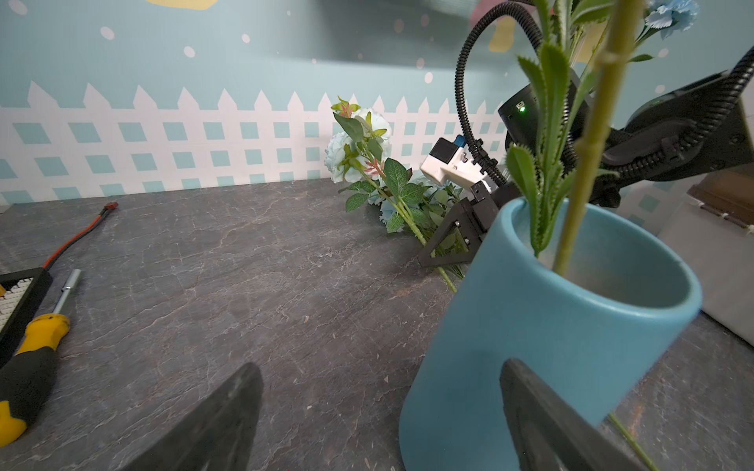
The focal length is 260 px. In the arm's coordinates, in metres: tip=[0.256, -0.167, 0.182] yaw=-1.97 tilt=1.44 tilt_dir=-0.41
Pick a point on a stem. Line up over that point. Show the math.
Stem: at (613, 57)
Where the gripper would land: below the picture
Offset right in the picture ≈ 0.047 m
Offset up in the picture ≈ 0.024 m
Picture right, in the arm's axes = (cos(yaw), sin(yaw)) = (cos(-1.97), sin(-1.97)) = (-0.389, -0.921)
Picture up, in the arm's axes = (-sin(yaw), cos(yaw)) = (0.921, -0.389)
Move = offset right · picture right + offset up · picture up = 0.047 · (-0.389, -0.921) + 0.024 · (0.921, -0.389) = (0.004, -0.053) m
New position = tip + move = (0.256, -0.167) + (0.004, -0.053) = (0.260, -0.220) m
Distance to move = √(0.004² + (-0.053)²) = 0.053 m
Lined up already (within 0.02 m)? 0.053 ≥ 0.02, so no
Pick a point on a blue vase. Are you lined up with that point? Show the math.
Blue vase: at (590, 337)
Where the gripper would land: below the picture
Offset right in the picture ≈ 0.066 m
Offset up in the picture ≈ 0.002 m
Picture right, in the arm's axes = (cos(yaw), sin(yaw)) = (cos(-1.97), sin(-1.97)) = (-0.389, -0.921)
Picture up, in the arm's axes = (-sin(yaw), cos(yaw)) = (0.921, -0.389)
Move = offset right · picture right + offset up · picture up = 0.066 · (-0.389, -0.921) + 0.002 · (0.921, -0.389) = (-0.024, -0.062) m
New position = tip + move = (0.256, -0.167) + (-0.024, -0.062) = (0.232, -0.229) m
Distance to move = √((-0.024)² + (-0.062)²) = 0.066 m
Lined up (within 0.02 m)? 0.066 ≥ 0.02, so no
